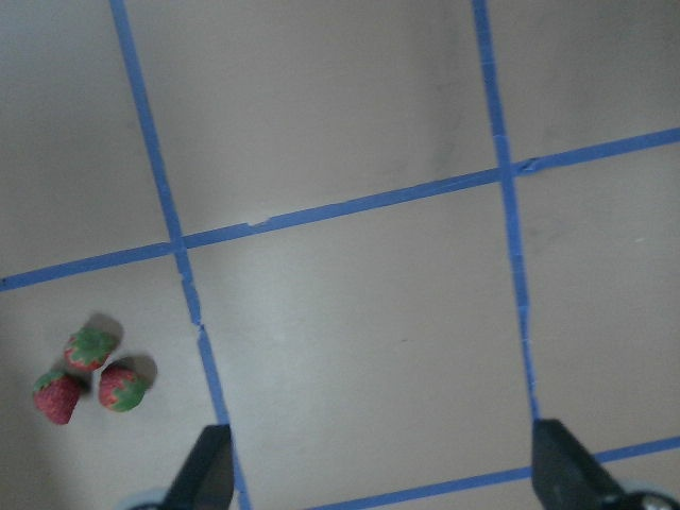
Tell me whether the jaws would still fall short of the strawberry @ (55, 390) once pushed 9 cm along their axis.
Yes.
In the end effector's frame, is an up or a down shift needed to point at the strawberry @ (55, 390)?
Down.
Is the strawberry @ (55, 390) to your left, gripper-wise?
Yes.
